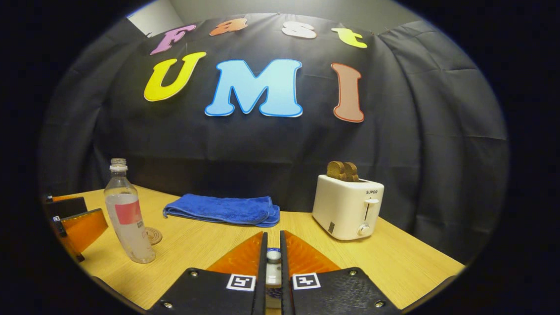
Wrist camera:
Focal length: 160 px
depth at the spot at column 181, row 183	51.9cm.
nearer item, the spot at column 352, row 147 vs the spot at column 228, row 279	The spot at column 228, row 279.
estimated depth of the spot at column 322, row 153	53.9cm.
